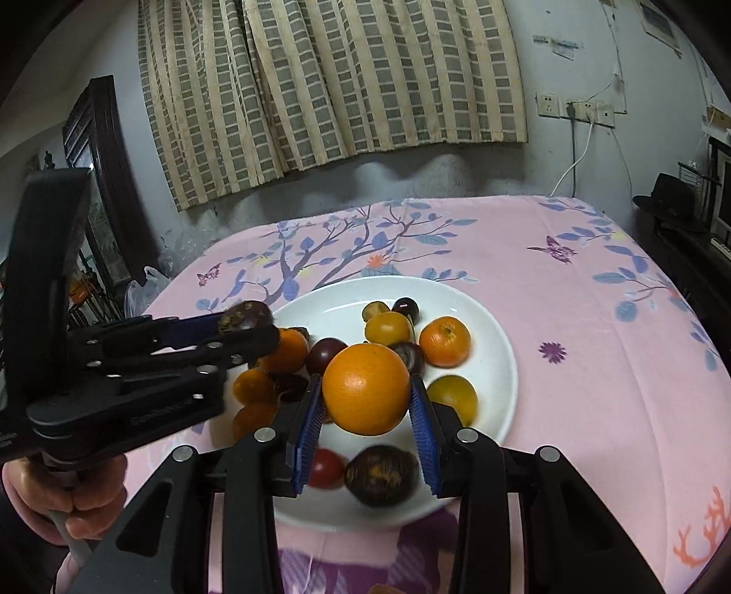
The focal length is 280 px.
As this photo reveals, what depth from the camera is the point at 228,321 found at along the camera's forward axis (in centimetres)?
16.1

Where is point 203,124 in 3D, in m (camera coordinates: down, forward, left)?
(-0.744, 0.797, 0.656)

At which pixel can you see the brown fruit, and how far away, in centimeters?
(244, 315), 16.1 centimeters

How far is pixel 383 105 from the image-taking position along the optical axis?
0.674 meters

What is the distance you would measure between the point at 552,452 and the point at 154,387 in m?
0.128

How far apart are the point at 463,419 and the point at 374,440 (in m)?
0.068

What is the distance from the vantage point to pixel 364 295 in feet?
1.018

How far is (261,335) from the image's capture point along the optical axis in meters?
0.148

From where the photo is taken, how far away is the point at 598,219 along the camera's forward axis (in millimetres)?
355

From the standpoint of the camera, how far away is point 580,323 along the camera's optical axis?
0.728 ft

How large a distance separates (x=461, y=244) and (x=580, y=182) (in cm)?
79.5

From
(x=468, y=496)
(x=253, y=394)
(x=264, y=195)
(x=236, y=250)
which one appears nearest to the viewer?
(x=468, y=496)

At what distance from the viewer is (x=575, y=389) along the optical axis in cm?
17.5

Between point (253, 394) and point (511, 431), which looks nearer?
point (511, 431)

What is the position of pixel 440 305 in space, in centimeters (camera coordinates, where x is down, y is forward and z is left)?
(-0.5, 26.9, -7.1)

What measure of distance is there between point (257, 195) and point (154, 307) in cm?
73.1

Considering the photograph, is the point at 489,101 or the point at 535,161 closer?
the point at 489,101

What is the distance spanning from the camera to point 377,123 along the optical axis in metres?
0.711
